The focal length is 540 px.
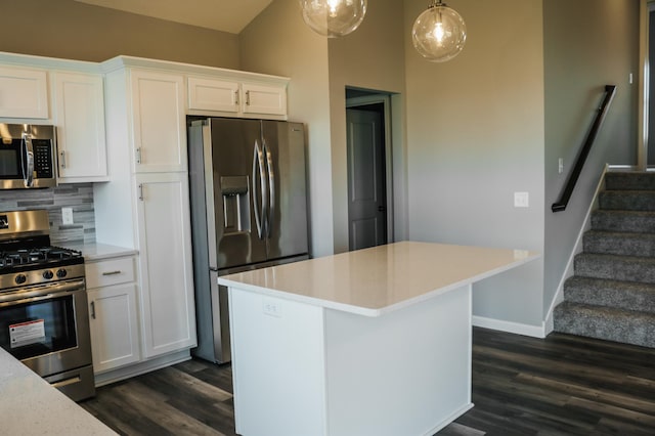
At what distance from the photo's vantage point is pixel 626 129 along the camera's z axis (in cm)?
595

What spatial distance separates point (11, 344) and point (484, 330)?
345 centimetres

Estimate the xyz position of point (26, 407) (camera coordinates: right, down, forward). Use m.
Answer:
(-0.63, 0.40, 1.13)

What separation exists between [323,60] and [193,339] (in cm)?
233

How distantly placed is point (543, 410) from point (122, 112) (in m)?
3.20

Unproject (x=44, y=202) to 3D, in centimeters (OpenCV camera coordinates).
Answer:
(-196, -11, 376)

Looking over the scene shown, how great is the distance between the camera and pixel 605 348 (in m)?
4.00

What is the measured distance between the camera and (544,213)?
422 cm

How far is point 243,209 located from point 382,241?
224 centimetres

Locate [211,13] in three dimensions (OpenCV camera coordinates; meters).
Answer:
(-0.97, -1.70, 4.52)

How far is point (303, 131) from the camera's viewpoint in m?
4.34

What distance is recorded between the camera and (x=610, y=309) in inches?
170

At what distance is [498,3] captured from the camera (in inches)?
171

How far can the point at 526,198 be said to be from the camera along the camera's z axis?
429 centimetres

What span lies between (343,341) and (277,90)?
272 cm

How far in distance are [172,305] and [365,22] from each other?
9.06 ft

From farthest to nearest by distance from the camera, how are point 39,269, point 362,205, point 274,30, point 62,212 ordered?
point 362,205, point 274,30, point 62,212, point 39,269

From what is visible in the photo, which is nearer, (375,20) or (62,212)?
(62,212)

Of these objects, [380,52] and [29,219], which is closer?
[29,219]

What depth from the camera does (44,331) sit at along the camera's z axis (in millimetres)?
3188

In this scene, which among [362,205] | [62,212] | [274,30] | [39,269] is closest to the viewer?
[39,269]

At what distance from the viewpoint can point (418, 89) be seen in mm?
4941

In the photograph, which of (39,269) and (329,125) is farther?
(329,125)
